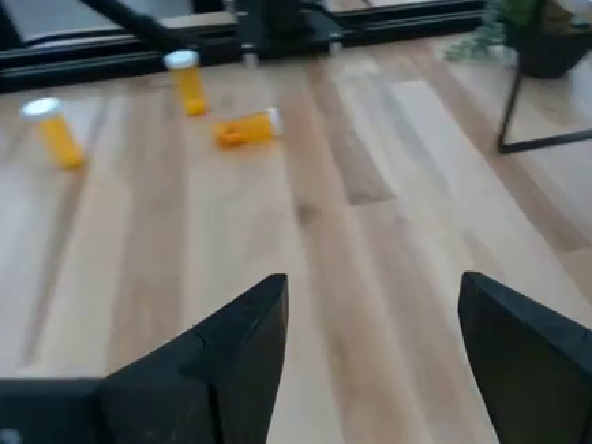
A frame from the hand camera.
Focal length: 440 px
What is the current distance between the fingertips and the small orange medicine bottle at (182, 62)? 15.6 inches.
Please report the left/right offset of the white cap at (42, 107) from the gripper. 10.2 inches left.
By how much should the gripper move forward to bring its tips level with the white cap at (42, 107)? 11.3 inches.
